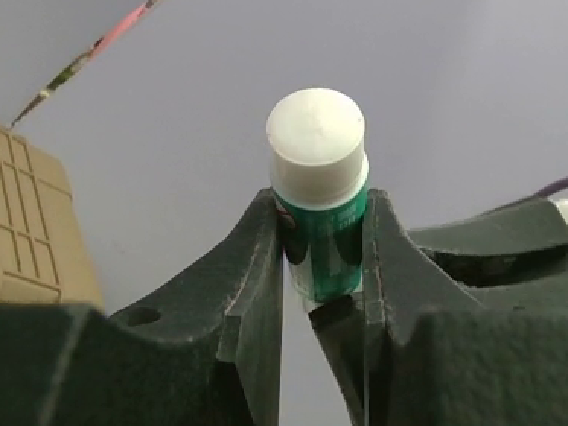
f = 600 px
Compared to 5 centimetres, is the green glue stick @ [315, 127] wider? Answer in JSON.
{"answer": false}
What is the distance between the camera and the green glue stick @ [315, 127] in centimeters? Answer in JSON.
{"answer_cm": 11.5}
